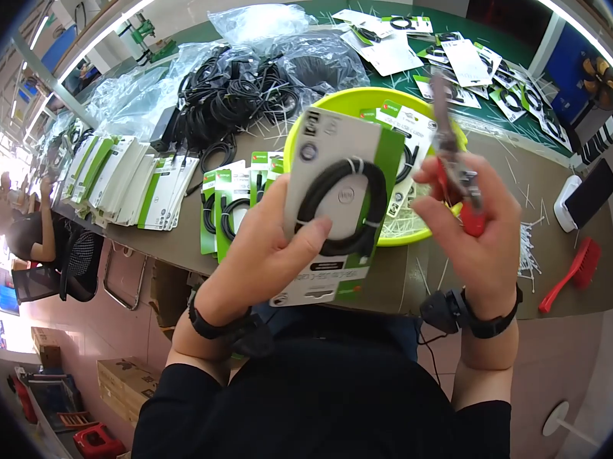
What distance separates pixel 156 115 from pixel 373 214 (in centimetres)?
73.5

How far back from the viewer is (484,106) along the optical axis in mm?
419

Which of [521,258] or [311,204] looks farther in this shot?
[521,258]

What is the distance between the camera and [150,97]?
0.55m

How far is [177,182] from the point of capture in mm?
475

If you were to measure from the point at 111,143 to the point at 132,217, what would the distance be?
0.642 feet

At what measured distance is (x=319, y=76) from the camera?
464mm

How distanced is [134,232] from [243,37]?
690 millimetres

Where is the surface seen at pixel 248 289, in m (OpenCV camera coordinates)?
(-0.043, 0.044, 0.166)

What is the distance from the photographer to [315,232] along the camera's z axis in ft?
0.55

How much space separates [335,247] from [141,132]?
23.09 inches

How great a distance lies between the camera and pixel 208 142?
48.0cm

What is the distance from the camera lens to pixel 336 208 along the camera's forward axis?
0.19m

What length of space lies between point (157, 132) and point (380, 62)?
62.4 centimetres

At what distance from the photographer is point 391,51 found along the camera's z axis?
0.48 meters

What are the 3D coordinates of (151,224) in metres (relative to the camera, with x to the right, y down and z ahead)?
(-0.355, -0.010, 0.454)

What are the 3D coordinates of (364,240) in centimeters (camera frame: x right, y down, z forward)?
(5.2, 1.0, 20.7)

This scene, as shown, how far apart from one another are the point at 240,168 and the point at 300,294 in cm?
30.1

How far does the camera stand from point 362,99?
36.0 centimetres
